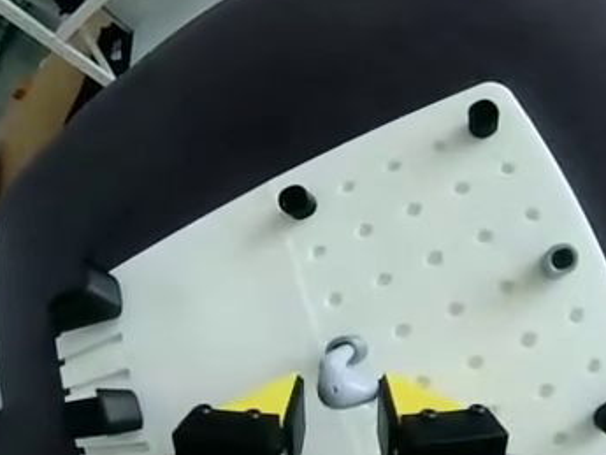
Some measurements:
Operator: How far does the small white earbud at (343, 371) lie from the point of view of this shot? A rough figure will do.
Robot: 10 centimetres.
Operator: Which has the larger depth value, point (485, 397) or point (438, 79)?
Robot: Point (438, 79).
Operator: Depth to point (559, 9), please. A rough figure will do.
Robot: 14 centimetres.
